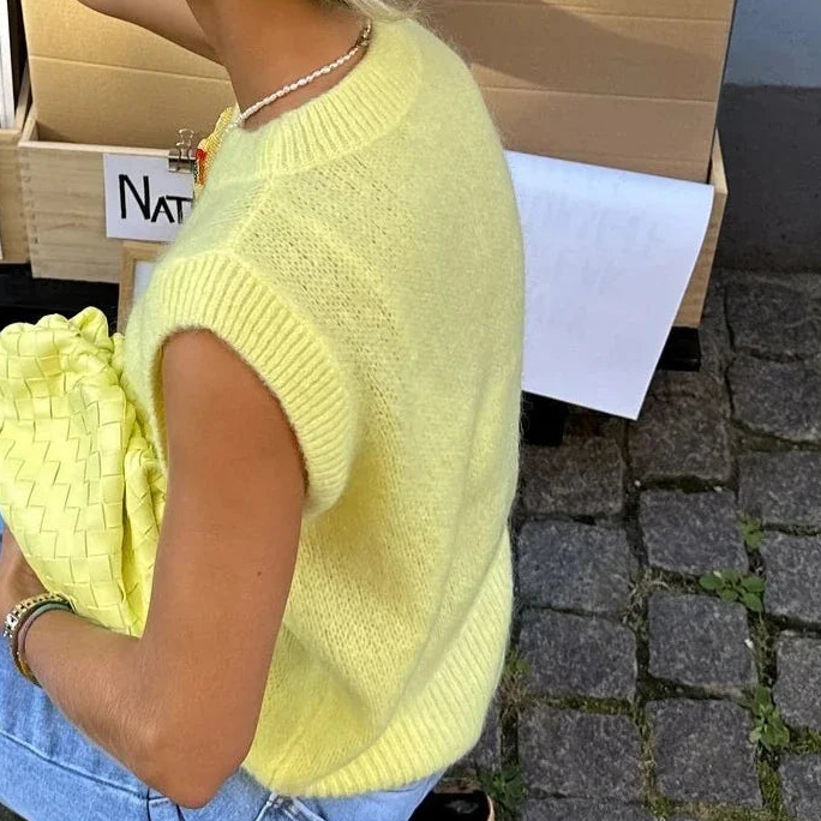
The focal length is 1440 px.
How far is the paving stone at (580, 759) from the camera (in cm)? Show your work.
Endpoints: (519, 753), (641, 753)
Physical span ≈ 20.0 cm
Span in pixels = 641 − 519 = 122 px
Depth = focal length × physical span / span in pixels = 1440 × 20.0 / 122 = 236.1 cm
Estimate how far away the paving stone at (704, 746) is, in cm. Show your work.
Endpoints: (652, 752), (754, 752)
Physical span ≈ 16.7 cm
Span in pixels = 754 − 652 = 102 px
Depth = focal length × physical span / span in pixels = 1440 × 16.7 / 102 = 235.8 cm
